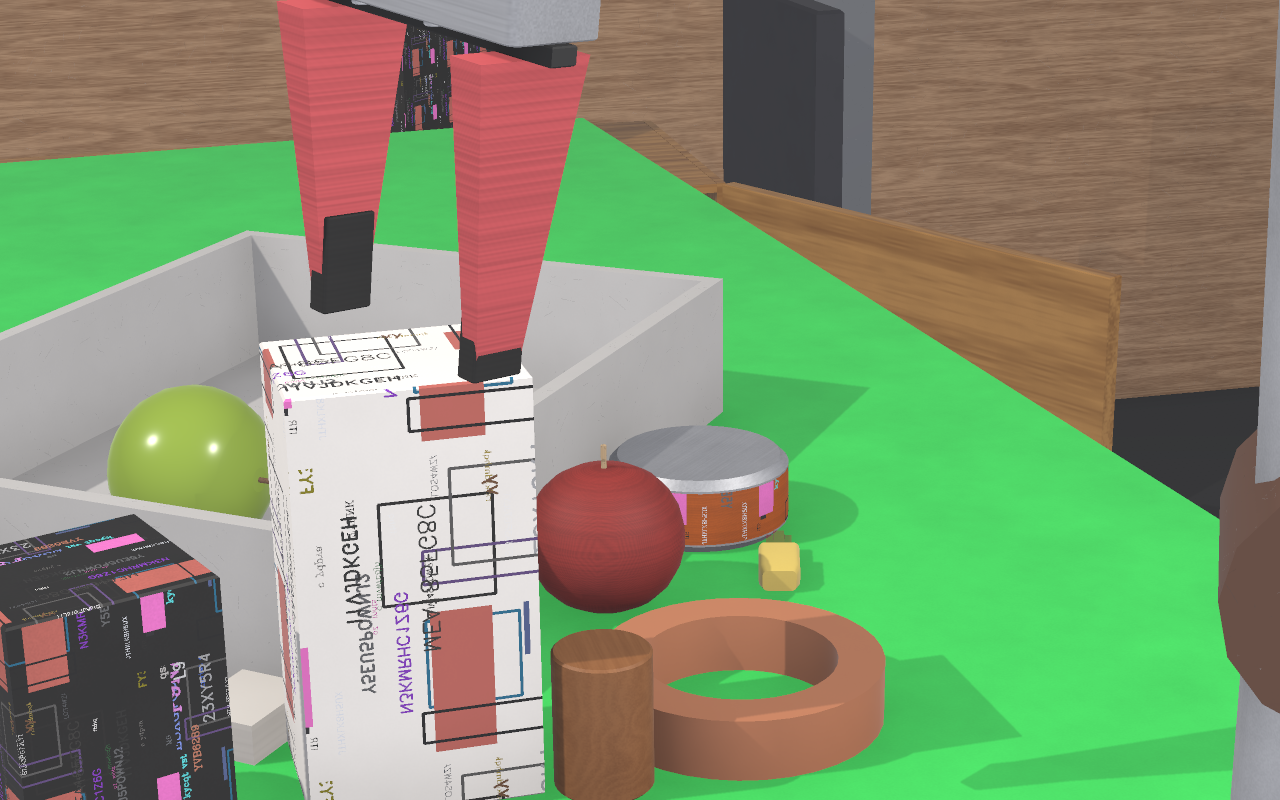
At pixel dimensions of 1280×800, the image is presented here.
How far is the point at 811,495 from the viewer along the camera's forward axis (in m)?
1.09

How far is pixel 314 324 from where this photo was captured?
51.07 inches

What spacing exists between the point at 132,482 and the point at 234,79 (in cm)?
264.3

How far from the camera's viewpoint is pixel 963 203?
3884 mm

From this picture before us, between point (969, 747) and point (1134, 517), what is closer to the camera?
point (969, 747)

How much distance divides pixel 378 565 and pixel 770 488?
30.3 cm

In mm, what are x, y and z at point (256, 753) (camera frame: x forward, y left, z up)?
(834, 143, -132)

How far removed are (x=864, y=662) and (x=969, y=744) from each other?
0.05m

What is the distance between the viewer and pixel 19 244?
5.207 feet

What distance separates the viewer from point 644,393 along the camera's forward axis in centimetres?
111.0

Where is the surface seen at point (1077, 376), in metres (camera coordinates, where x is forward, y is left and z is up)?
(1.722, -0.338, 0.018)

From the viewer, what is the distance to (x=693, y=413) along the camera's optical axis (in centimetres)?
117.5

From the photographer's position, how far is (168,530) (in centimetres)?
87.7

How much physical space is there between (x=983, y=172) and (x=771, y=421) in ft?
9.04

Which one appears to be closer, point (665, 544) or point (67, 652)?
point (67, 652)

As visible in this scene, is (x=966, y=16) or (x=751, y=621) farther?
(x=966, y=16)

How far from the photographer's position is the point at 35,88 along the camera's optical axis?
11.395 feet
